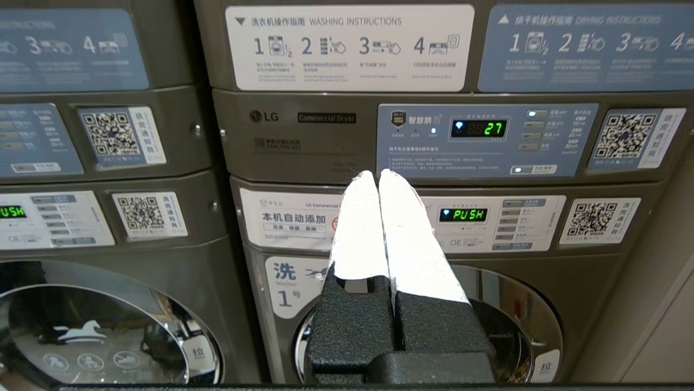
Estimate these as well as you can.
**Question:** What depth does the camera see pixel 521,361 at? Give it in millimetres. Roughly is fine. Spell it out.
**Answer:** six hundred ninety millimetres

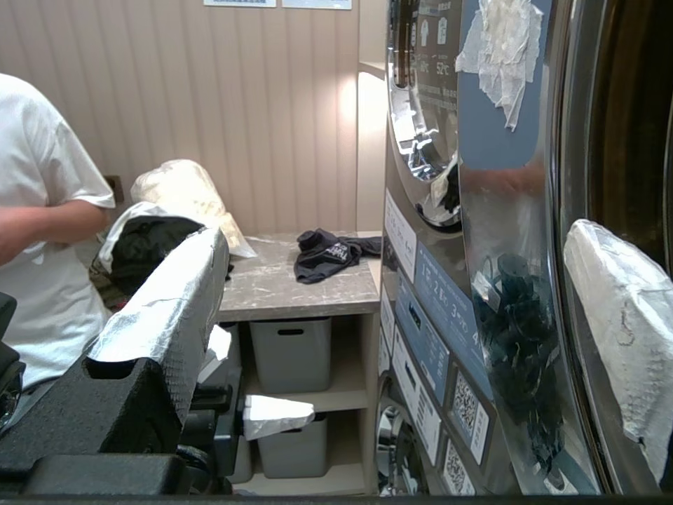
**Question:** What depth does the camera see pixel 34,202 at? Give it in millimetres. Roughly is fine. Spell it out.
**Answer:** eight hundred twenty-three millimetres

